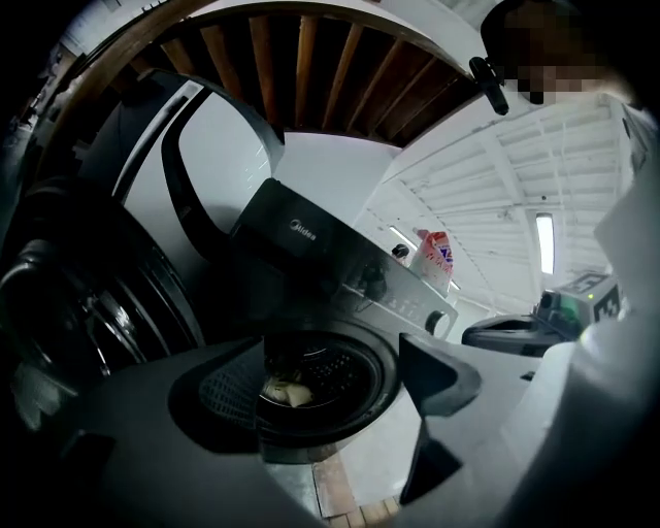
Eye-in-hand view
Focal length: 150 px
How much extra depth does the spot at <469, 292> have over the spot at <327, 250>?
by 4.11m
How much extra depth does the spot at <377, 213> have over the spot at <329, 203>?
by 2.35m
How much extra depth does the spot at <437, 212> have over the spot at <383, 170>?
by 0.79m
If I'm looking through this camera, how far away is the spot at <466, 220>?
The depth is 2.14m.
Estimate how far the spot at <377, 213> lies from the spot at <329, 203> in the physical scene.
About 2.75m apart.
